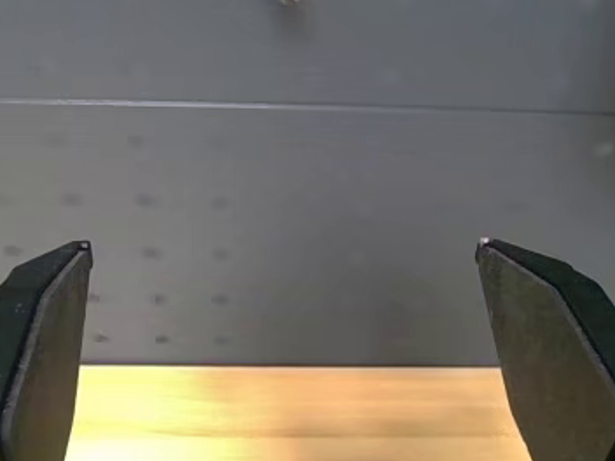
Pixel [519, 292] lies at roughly 4.6 inches from the camera.
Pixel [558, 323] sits 4.2 inches from the camera.
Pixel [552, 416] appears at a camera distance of 4.2 inches.
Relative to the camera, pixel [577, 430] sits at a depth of 3.9 inches.
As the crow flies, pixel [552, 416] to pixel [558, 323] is 0.6 inches.
